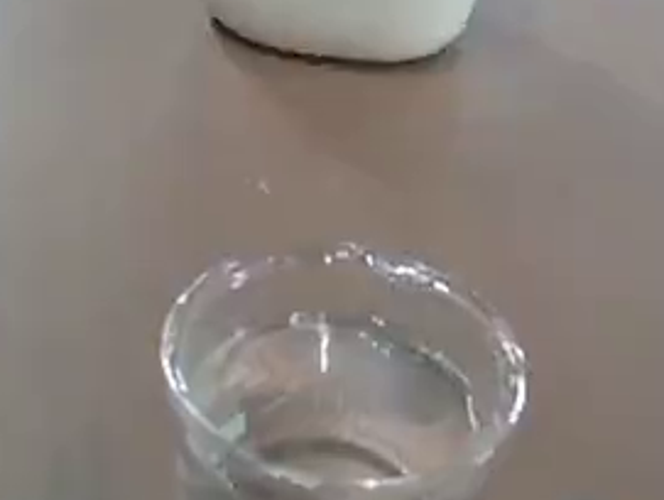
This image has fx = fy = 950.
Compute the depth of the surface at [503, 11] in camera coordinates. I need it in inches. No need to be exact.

Roughly 19 in from the viewpoint.

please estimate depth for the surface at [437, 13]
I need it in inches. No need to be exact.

Approximately 16 in.

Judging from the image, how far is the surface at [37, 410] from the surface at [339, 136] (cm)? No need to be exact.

Estimated: 17 cm.

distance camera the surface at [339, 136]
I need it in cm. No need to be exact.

Its depth is about 36 cm.

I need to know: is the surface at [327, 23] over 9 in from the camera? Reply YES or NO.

YES

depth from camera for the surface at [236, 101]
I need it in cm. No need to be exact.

37 cm from the camera.

